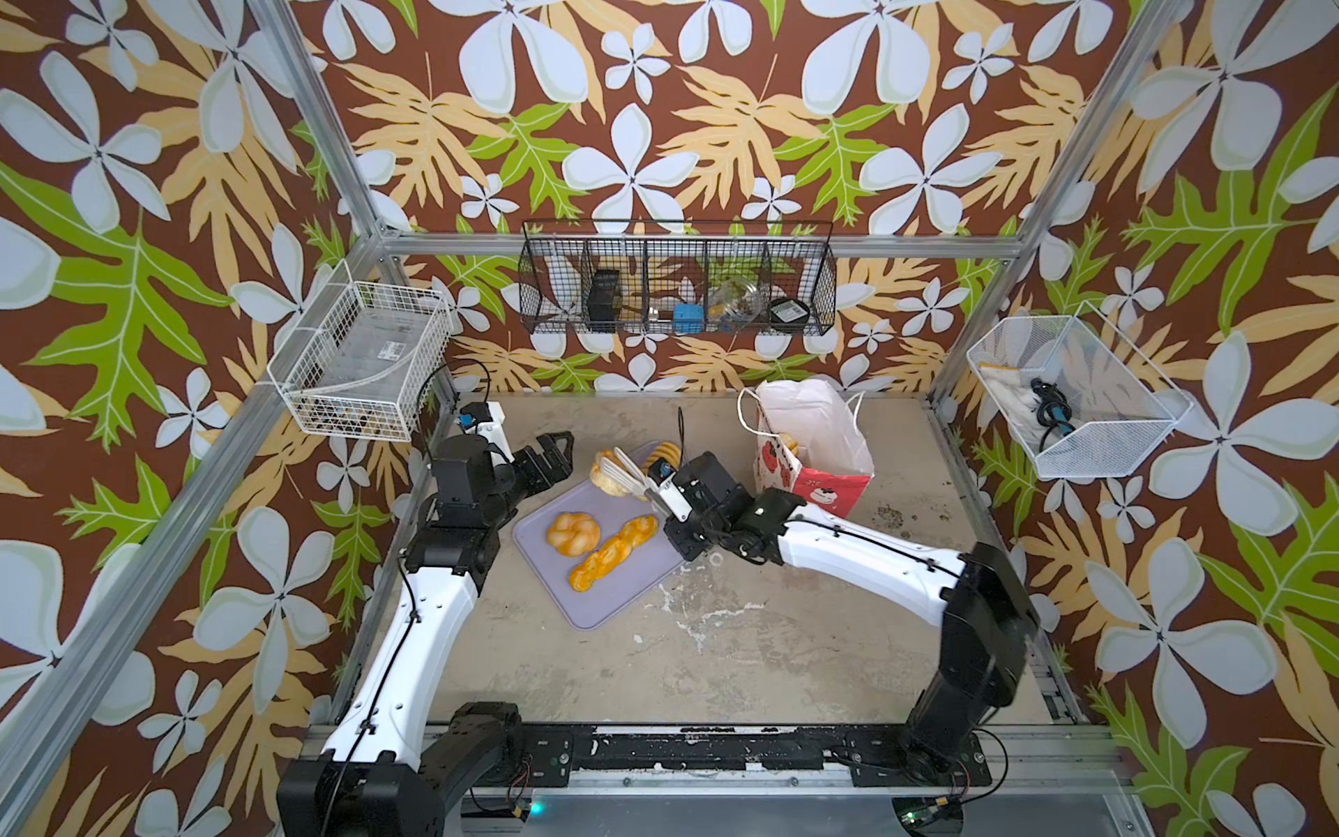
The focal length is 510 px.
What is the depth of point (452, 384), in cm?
125.1
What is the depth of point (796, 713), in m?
0.799
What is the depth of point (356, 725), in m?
0.409
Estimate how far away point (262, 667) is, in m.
0.685
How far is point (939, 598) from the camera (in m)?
0.463
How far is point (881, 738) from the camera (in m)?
0.766
